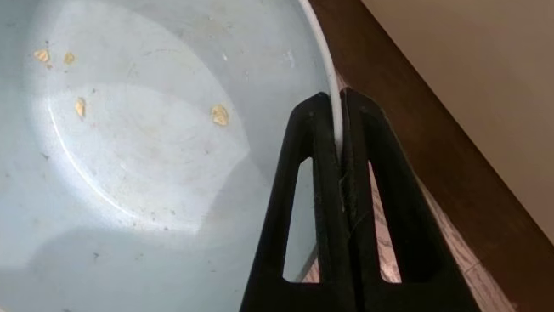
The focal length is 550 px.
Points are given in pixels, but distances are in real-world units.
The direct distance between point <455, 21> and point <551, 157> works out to 15.9 cm.
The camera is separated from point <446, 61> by 58.0 cm.
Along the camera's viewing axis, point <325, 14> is 78.5 cm out.
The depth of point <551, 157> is 51.4 cm.
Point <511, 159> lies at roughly 57.9 cm from the camera.
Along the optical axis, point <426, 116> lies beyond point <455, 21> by 23.9 cm.
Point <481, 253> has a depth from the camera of 71.5 cm.
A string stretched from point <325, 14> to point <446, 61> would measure 25.7 cm.
